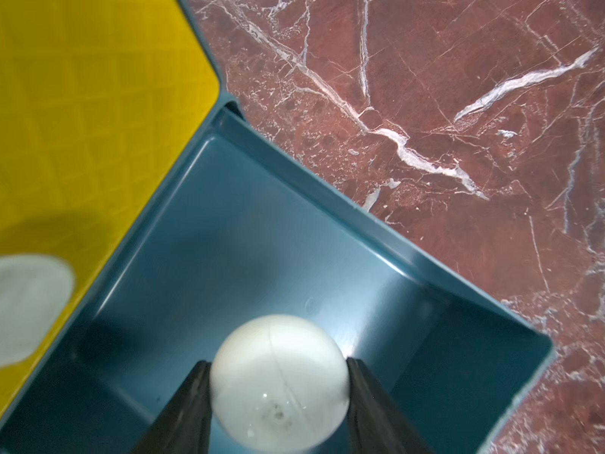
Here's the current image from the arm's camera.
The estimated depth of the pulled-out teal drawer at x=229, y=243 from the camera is 169 mm.
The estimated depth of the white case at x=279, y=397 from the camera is 81 mm.
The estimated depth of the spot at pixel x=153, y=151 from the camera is 85 mm.
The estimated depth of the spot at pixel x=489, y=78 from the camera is 255 mm.
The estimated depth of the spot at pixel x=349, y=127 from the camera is 256 mm.
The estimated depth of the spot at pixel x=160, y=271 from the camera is 166 mm.
